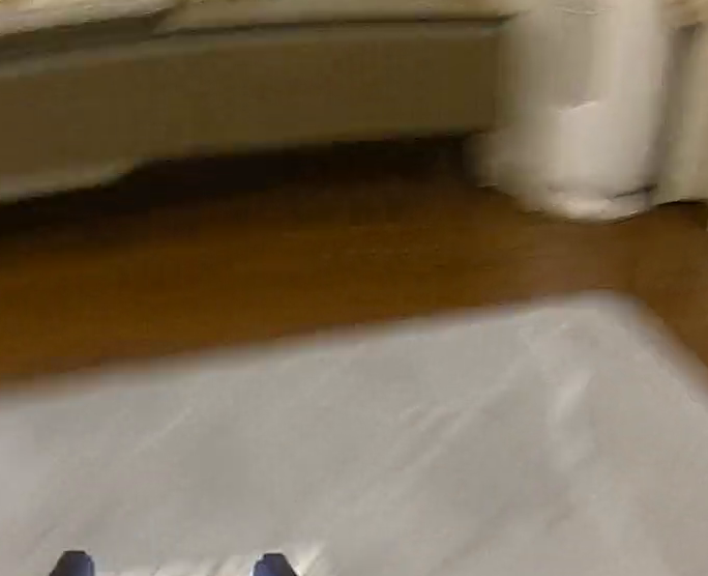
Prompt: Tell me the distance from the camera to point 623,252.
Response: 146 cm

Prompt: Distance of point 209,566 from the lens?
Response: 27 cm

Prompt: Range to point 396,49?
Response: 132 cm

Prompt: Please estimate how far point 15,256 lies from point 396,49.
Response: 77 cm

